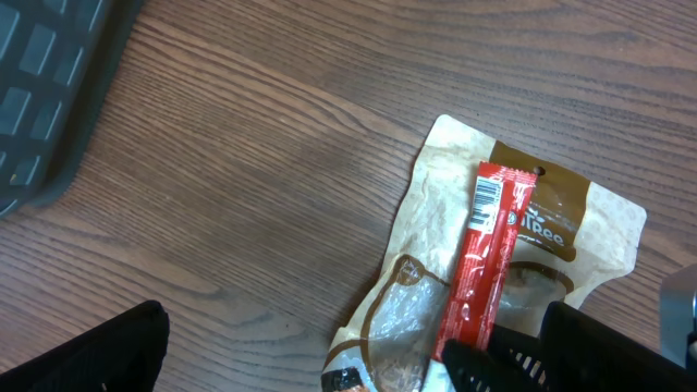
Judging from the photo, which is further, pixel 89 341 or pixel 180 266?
pixel 180 266

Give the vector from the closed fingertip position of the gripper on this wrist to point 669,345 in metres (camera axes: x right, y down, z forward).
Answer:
(0.107, 0.016, 0.021)

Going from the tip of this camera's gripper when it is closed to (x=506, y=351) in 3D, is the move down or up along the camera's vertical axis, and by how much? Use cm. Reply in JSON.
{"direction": "down", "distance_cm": 5.5}

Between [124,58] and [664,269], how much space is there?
42.3 centimetres

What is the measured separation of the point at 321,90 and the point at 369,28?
0.057 m

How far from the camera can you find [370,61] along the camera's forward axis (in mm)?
257

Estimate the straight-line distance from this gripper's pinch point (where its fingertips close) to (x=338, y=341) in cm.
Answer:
15.8

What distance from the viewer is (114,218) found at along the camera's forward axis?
269 millimetres

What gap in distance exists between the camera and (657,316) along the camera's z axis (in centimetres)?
24.3

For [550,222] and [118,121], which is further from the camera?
[118,121]

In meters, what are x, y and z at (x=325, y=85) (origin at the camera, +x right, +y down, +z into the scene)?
(-0.018, -0.082, 0.259)

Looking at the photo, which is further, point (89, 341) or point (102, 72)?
point (102, 72)

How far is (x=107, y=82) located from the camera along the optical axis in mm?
264

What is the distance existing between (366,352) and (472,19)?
0.245 meters

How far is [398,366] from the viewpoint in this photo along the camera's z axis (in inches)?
8.87

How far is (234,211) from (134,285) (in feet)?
0.320

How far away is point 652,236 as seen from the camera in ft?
0.798

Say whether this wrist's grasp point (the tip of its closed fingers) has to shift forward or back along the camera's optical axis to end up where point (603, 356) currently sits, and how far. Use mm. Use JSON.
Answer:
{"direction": "back", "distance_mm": 26}

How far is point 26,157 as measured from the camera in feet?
0.721

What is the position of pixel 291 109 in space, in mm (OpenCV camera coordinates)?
(-43, -65, 261)

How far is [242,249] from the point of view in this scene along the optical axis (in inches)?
10.32

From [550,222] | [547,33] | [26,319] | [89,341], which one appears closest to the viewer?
[89,341]

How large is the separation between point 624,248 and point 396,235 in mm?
148

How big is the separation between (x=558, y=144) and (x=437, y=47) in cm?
11.0

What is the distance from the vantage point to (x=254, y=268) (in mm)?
261

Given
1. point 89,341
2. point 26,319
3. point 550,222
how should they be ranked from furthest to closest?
point 26,319, point 550,222, point 89,341

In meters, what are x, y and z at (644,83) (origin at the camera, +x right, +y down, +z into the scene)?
(0.207, -0.080, 0.246)
